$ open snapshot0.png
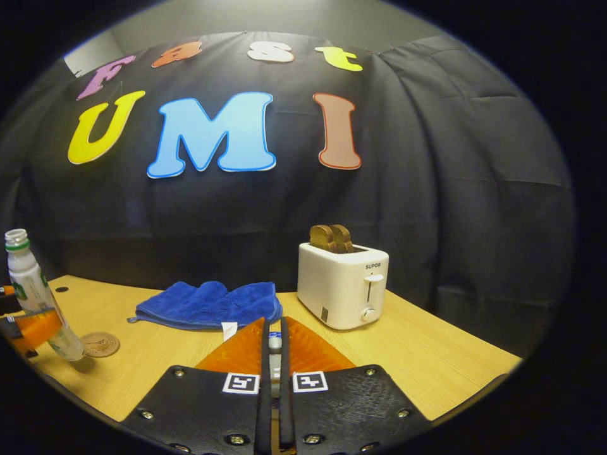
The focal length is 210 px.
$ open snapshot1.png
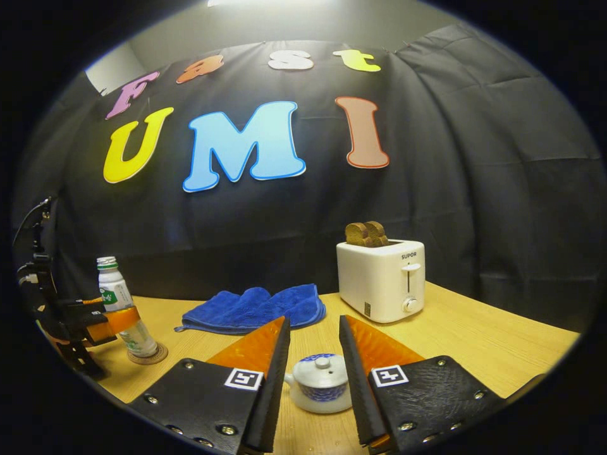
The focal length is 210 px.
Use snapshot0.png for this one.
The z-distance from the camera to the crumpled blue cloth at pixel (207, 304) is 35 centimeters.
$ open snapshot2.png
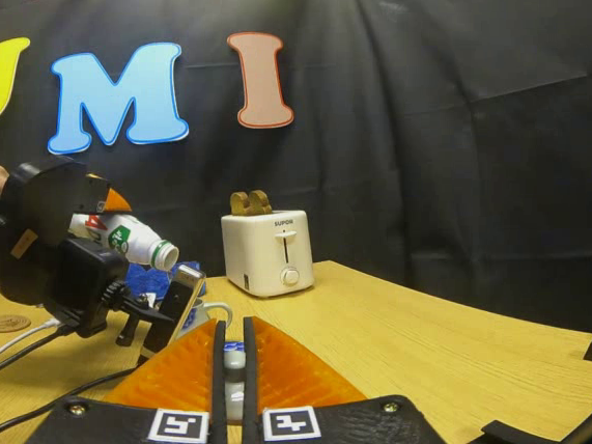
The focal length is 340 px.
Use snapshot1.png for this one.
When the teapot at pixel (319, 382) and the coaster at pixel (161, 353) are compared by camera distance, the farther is the coaster.
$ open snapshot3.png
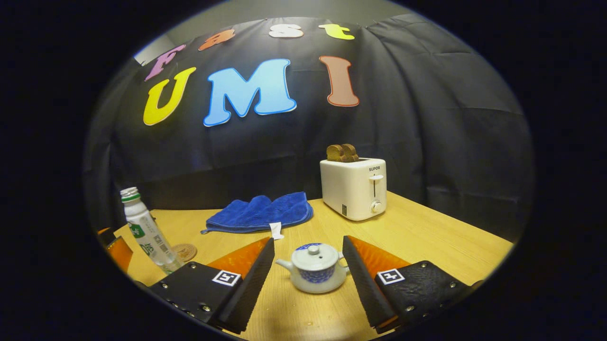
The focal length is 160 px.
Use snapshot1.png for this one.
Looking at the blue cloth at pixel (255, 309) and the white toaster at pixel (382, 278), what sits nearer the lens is the white toaster.
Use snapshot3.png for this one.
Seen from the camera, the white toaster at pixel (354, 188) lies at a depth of 34 centimeters.
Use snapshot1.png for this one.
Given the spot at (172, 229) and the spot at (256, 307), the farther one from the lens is the spot at (172, 229).
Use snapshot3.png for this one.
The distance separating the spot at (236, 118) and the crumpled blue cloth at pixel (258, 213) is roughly 39 centimeters.
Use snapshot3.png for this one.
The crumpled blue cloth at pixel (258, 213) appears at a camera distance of 38 centimeters.
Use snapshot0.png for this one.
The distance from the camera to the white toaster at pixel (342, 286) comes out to 33 centimeters.
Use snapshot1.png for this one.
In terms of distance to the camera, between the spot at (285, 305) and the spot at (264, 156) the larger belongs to the spot at (264, 156).
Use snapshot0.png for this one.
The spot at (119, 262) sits 41 centimeters from the camera.
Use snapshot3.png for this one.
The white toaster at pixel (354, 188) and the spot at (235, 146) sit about 43 centimeters from each other.
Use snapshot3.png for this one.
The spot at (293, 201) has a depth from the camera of 46 centimeters.
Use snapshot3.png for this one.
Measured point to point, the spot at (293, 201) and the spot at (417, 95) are 70 centimeters apart.
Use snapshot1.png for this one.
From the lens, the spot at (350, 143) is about 56 centimeters away.
